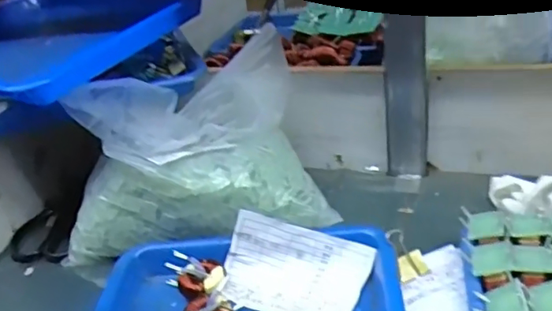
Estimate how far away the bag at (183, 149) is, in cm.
53.8
